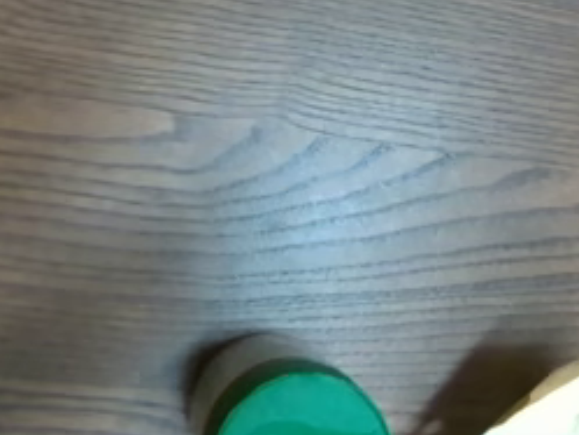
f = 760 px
Q: How far is point 236,166 from where the picture was taken (inches)? Leave out the unit.
A: 13.6
Q: Estimate, in the real 3D scene, the distance from point 426,50 to point 459,43. Answer in inches. Leave out the unit.
A: 0.7
Q: In three-dimensional space, how far apart are point 482,168 and point 236,166 (inches)? Leave out the unit.
A: 4.8
Q: How far into the scene is point 459,43, counting from the camera (inches)? Leave out the unit.
A: 14.5
Q: Tell me the distance between the camera and point 47,163. Answer in inches. Leave out the unit.
A: 13.0
Q: Guess how far point 482,168 is from the lens. Answer in inches. Leave out the unit.
A: 14.5
Q: Depth to point 31,345, please. Answer in inches. Leave out the unit.
A: 12.9
